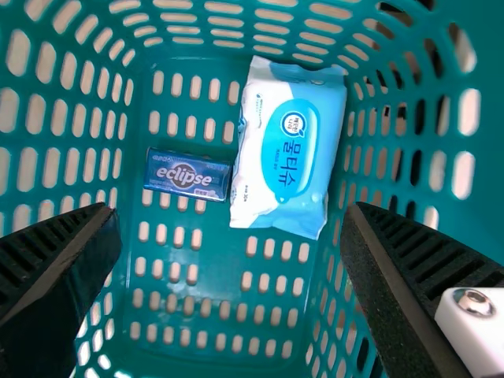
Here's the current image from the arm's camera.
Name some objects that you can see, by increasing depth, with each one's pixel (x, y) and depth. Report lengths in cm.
green plastic basket: [86, 87], 21.4 cm
blue wet wipes pack: [290, 124], 24.9 cm
blue wet wipes pack: [168, 172], 28.0 cm

